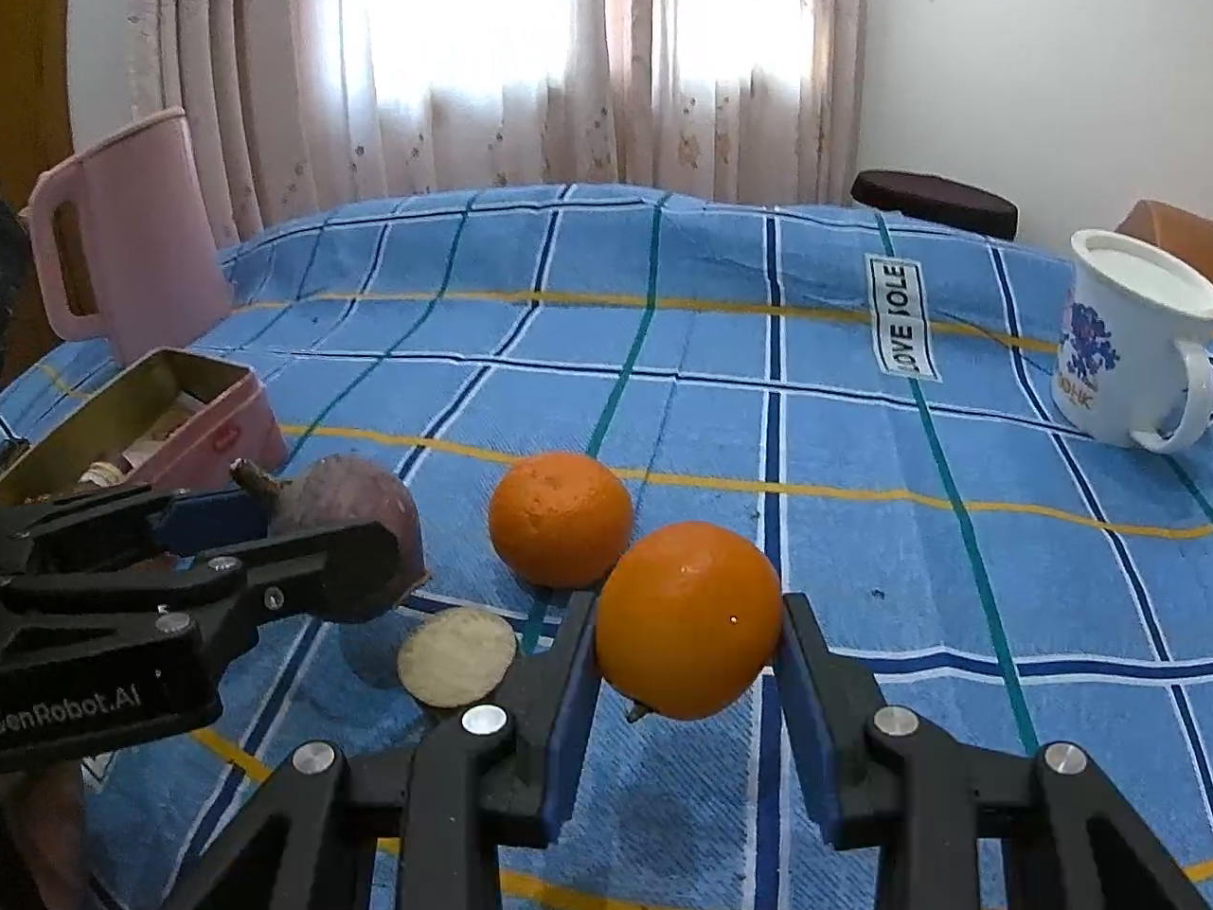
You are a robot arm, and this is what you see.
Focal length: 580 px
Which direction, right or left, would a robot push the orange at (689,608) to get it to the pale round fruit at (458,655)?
Left.

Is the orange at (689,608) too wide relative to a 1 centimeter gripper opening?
Yes.

